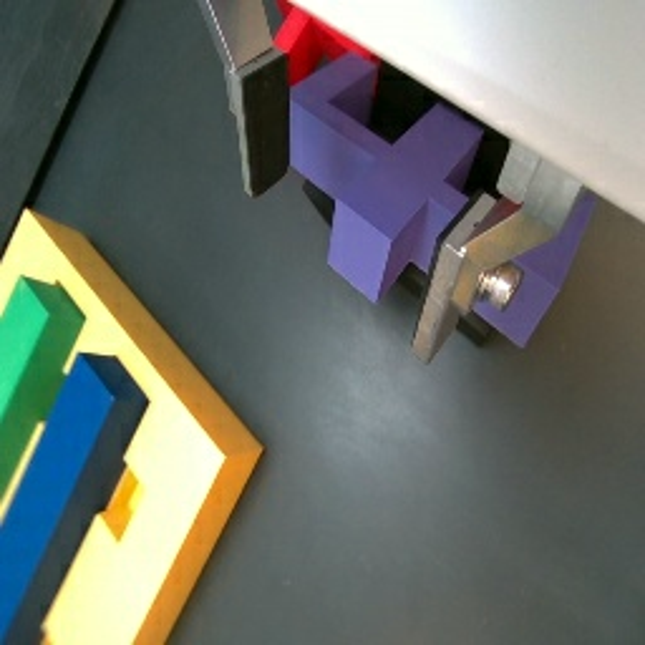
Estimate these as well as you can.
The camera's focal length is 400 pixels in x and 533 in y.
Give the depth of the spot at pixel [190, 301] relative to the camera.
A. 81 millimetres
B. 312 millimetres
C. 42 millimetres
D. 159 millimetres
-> B. 312 millimetres
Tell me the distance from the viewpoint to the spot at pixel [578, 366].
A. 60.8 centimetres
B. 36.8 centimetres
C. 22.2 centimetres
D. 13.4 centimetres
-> C. 22.2 centimetres
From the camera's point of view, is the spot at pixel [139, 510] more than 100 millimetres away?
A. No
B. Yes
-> B. Yes
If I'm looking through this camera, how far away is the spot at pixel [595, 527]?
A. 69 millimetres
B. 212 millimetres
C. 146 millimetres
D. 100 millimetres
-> B. 212 millimetres
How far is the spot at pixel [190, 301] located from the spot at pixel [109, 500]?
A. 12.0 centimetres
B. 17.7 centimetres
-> A. 12.0 centimetres
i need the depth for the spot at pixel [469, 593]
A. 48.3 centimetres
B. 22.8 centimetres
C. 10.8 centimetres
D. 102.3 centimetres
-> B. 22.8 centimetres
